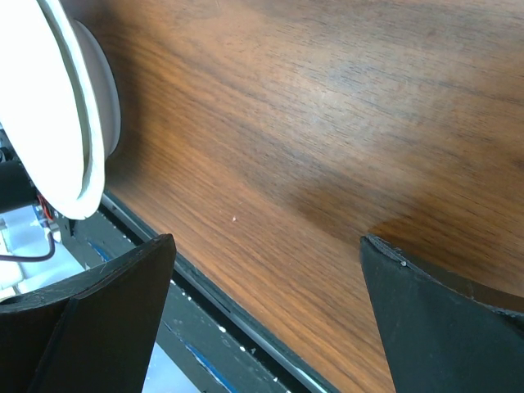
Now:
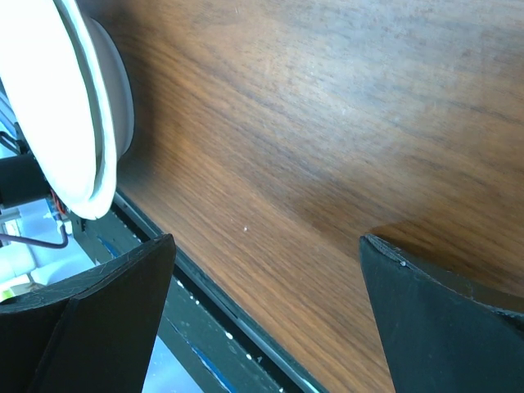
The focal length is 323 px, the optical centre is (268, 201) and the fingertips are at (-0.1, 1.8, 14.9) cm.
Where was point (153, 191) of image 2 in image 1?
[141, 188]
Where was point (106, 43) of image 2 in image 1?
[91, 43]
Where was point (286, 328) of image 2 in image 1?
[278, 316]
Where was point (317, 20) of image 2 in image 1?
[294, 8]
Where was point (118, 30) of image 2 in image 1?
[102, 30]
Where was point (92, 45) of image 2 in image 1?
[77, 44]
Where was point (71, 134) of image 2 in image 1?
[58, 135]
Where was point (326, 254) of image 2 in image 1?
[312, 236]
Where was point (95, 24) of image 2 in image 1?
[79, 25]
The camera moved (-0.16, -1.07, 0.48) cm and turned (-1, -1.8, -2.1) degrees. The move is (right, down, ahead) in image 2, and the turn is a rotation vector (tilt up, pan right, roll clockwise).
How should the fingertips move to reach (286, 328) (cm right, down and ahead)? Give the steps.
Same point in image 1: (278, 316)
Lens distortion: small
With the camera's turn undone = (278, 316) rotated by (1, 1.8, 2.1) degrees = (284, 310)
Shift in y = 310 - 328 = -18 px
Pixels from centre = 310 - 201 = 109 px
Depth = (focal length * move down - pixels from centre * move ahead) / shift = (323 * (-1.07) - 109 * 0.48) / (-18) = (-345.61 - 52.32) / (-18) = -397.93 / (-18) = 22.1 cm
Right of the camera = (x - centre x) * depth / focal length = (286 - 268) * 22.1 / 323 = 1.2 cm
Down from the camera = (y - centre y) * depth / focal length = (328 - 201) * 22.1 / 323 = 8.7 cm
Offset = (right, down, depth) - fingertips = (1.2, 8.7, 22.1) - (-0.1, 1.8, 14.9) = (1.3, 6.9, 7.2) cm
Between the fingers? no
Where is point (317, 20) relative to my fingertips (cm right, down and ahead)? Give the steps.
Same point in image 1: (294, 8)
Lens distortion: small
With the camera's turn undone = (294, 8) rotated by (1, 1.8, 2.1) degrees = (312, 1)
Shift in y = 1 - 20 = -19 px
Pixels from centre = 1 - 201 = -200 px
Depth = (focal length * move down - pixels from centre * move ahead) / shift = (323 * (-1.07) - (-200) * 0.48) / (-19) = (-345.61 - (-96)) / (-19) = -249.61 / (-19) = 13.1 cm
Right of the camera = (x - centre x) * depth / focal length = (317 - 268) * 13.1 / 323 = 2.0 cm
Down from the camera = (y - centre y) * depth / focal length = (20 - 201) * 13.1 / 323 = -7.3 cm
Offset = (right, down, depth) - fingertips = (2.0, -7.3, 13.1) - (-0.1, 1.8, 14.9) = (2.1, -9.1, -1.8) cm
Between the fingers? no
